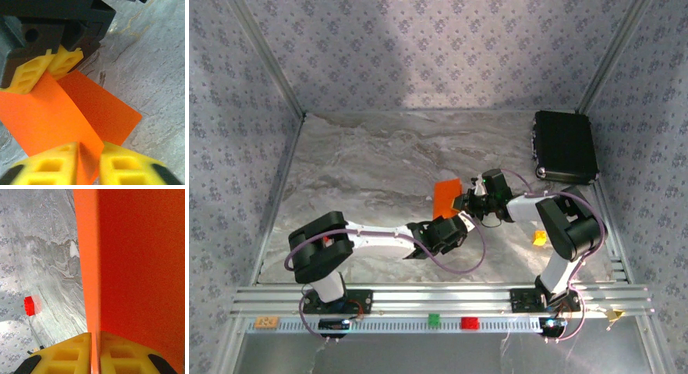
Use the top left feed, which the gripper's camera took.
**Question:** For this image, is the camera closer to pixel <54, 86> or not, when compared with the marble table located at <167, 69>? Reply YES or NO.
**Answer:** YES

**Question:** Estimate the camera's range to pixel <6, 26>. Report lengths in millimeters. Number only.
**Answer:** 60

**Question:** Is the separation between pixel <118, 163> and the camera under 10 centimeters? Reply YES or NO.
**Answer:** YES

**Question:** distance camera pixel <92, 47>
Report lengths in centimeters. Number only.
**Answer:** 9.1

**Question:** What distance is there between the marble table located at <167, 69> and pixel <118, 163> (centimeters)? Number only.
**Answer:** 8.6

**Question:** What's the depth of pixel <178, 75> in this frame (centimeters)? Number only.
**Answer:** 11.9

